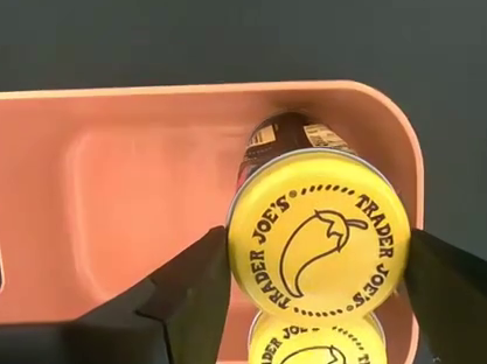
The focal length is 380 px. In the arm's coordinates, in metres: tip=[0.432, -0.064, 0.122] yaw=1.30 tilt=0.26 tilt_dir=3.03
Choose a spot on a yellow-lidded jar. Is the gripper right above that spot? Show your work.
Yellow-lidded jar: at (318, 238)
Going straight down, the gripper lands at: (318, 245)
Gap right in the image ≈ 0.000 m
Gap up in the image ≈ 0.005 m
Image right, in the arm's axes = (cos(yaw), sin(yaw)) = (cos(1.30), sin(1.30)) = (0.267, 0.964)
Image up, in the arm's axes = (-sin(yaw), cos(yaw)) = (-0.964, 0.267)
Move = gap right × image right + gap up × image up = 0.000 × (0.267, 0.964) + 0.005 × (-0.964, 0.267) = (-0.005, 0.001) m
Goal = tip + move = (0.432, -0.064) + (-0.005, 0.001) = (0.427, -0.063) m
Distance to move = √((-0.005)² + 0.001²) = 0.005 m
Lined up (within 0.02 m)? 0.005 < 0.02, so yes
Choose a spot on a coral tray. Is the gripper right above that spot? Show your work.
Coral tray: at (82, 191)
Going straight down, the gripper lands at: (318, 245)
Gap right in the image ≈ -0.140 m
Gap up in the image ≈ 0.000 m
Image right, in the arm's axes = (cos(yaw), sin(yaw)) = (cos(1.30), sin(1.30)) = (0.267, 0.964)
Image up, in the arm's axes = (-sin(yaw), cos(yaw)) = (-0.964, 0.267)
Move = gap right × image right + gap up × image up = -0.140 × (0.267, 0.964) + 0.000 × (-0.964, 0.267) = (-0.037, -0.135) m
Goal = tip + move = (0.432, -0.064) + (-0.037, -0.135) = (0.395, -0.199) m
Distance to move = √((-0.037)² + (-0.135)²) = 0.140 m
Lined up (within 0.02 m)? 0.140 ≥ 0.02, so no
